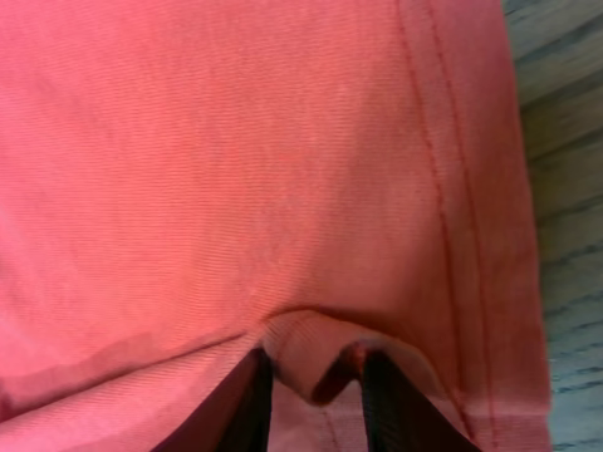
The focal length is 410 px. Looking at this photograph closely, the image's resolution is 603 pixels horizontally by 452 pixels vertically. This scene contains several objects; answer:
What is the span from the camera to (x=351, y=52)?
8.4cm

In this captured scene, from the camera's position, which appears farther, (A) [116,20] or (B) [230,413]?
(A) [116,20]

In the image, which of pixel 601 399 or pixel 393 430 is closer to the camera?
pixel 393 430

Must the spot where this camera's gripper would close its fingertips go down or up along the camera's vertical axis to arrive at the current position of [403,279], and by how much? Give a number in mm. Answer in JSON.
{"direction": "up", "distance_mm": 22}

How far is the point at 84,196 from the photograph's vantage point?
0.376 ft

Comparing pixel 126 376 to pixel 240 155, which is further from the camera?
pixel 126 376

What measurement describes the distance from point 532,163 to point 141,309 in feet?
0.347

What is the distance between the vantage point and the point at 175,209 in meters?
0.107

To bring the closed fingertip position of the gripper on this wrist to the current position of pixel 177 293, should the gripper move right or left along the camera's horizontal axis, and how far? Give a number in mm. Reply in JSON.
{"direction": "left", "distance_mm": 37}

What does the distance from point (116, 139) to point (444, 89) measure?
0.082 metres

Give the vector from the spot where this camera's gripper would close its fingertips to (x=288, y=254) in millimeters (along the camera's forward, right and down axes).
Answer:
(4, -6, -28)

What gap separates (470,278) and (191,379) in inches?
3.18

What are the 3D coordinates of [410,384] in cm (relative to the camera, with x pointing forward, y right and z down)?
(7.3, 2.0, 2.9)

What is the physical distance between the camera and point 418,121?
84 mm

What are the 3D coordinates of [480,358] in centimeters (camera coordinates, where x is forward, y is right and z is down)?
(9.0, 4.0, 3.0)

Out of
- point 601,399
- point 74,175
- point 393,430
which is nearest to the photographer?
point 393,430

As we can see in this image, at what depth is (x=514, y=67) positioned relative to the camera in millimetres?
78

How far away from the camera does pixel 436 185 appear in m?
0.086

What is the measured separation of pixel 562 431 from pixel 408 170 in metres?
0.071

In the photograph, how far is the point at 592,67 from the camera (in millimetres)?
74

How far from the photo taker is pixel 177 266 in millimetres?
110

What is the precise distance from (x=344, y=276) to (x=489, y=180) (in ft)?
0.125

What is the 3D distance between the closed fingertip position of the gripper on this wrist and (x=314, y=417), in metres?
0.020

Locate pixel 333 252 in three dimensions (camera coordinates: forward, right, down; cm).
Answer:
(9.5, 0.8, 0.6)

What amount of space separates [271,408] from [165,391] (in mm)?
34

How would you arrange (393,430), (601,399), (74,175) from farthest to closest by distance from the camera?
(74,175), (601,399), (393,430)

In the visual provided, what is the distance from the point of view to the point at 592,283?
83mm
